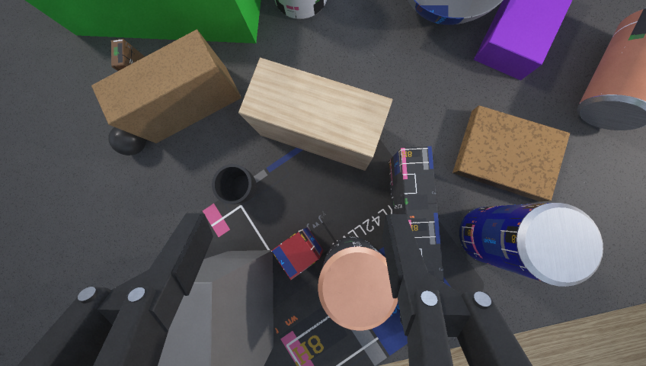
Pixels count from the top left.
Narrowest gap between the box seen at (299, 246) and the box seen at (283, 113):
3.6 in
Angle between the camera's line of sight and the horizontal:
83 degrees
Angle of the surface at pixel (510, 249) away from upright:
0 degrees
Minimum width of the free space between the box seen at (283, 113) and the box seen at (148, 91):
1.7 in
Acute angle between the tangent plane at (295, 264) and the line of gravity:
90 degrees
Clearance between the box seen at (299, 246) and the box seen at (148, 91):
7.5 in
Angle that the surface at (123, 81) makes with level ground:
0 degrees
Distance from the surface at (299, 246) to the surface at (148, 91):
8.9 in
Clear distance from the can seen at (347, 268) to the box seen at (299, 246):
0.2 in
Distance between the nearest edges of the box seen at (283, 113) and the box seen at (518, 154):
4.0 in
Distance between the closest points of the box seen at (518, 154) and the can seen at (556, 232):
1.0 in
